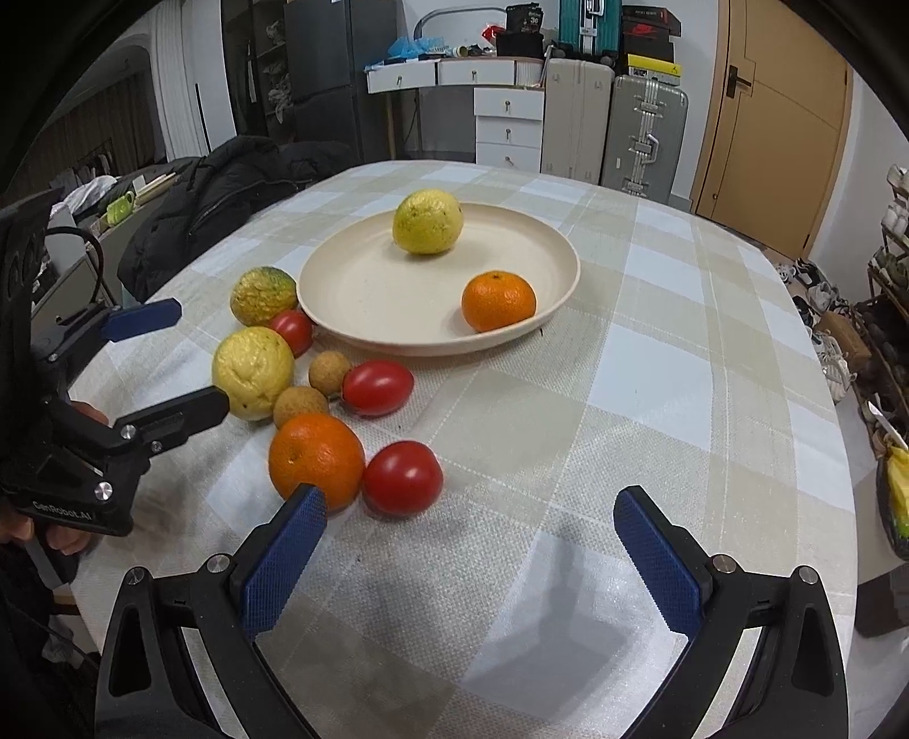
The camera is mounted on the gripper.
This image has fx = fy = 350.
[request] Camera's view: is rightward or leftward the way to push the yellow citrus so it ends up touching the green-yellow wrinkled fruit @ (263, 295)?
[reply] leftward
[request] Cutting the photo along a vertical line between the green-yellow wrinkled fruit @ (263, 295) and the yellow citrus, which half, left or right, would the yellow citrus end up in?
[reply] right
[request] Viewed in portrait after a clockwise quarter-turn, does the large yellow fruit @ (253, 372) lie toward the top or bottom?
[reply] top
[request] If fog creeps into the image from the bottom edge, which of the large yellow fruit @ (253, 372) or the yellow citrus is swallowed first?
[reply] the large yellow fruit
